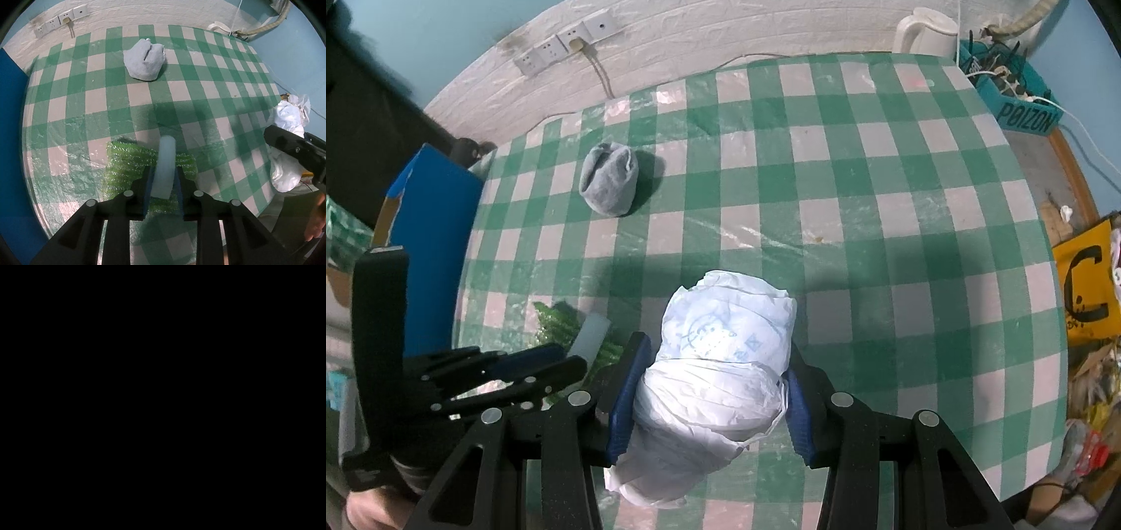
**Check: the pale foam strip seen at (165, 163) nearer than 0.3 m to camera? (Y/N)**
Y

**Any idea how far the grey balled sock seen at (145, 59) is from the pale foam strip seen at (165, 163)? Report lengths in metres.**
Around 0.121 m, point to point.

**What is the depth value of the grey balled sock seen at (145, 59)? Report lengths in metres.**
0.128 m from the camera.

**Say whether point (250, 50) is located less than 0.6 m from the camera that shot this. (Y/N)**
Y

